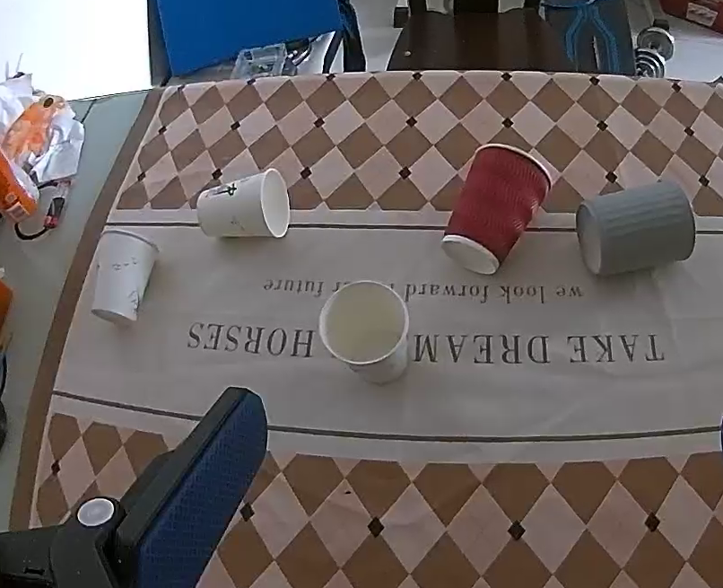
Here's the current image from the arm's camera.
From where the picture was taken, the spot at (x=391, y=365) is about 47.6 cm away.
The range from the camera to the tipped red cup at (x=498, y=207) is 50.6 cm.
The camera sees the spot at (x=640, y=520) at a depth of 40.9 cm.
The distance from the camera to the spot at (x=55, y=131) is 75.3 cm.
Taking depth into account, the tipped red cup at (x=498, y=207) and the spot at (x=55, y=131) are 69.1 cm apart.
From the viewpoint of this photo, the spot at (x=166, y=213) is 66.1 cm away.
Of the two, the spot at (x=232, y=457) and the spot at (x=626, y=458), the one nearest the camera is the spot at (x=232, y=457).
